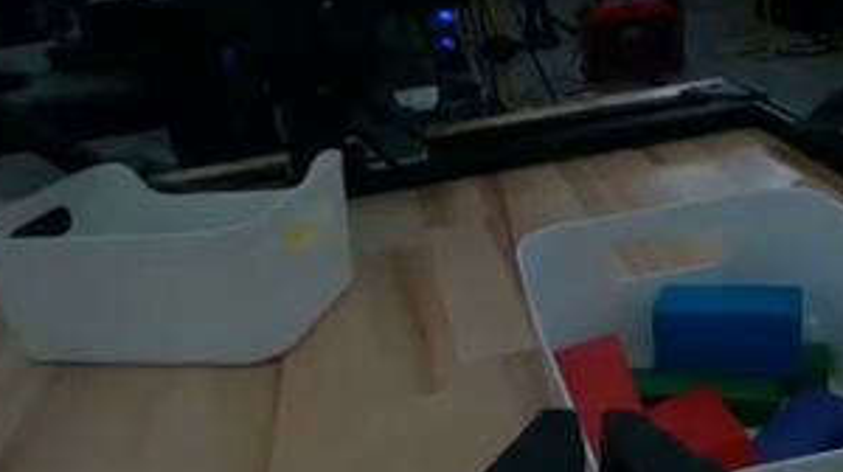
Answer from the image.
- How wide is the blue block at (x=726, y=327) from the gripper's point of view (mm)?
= 38
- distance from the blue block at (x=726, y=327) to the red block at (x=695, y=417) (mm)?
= 58
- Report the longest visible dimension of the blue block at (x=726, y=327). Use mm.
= 61
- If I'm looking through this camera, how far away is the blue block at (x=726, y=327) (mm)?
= 383
